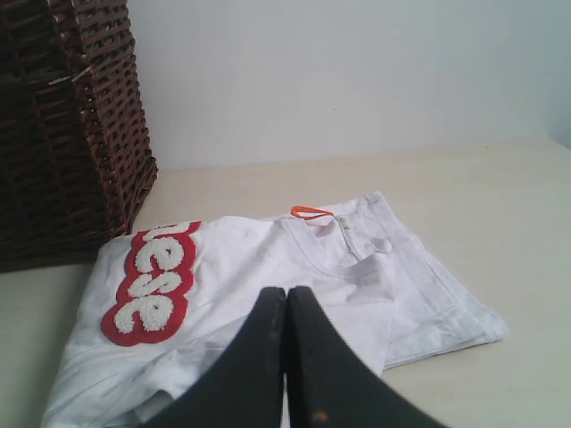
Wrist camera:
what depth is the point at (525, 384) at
323 millimetres
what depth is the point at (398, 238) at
499 millimetres
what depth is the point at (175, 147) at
691 millimetres
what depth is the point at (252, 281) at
403 millimetres
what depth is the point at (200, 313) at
367 millimetres
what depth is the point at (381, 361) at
340 millimetres
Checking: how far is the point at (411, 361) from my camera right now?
347 millimetres
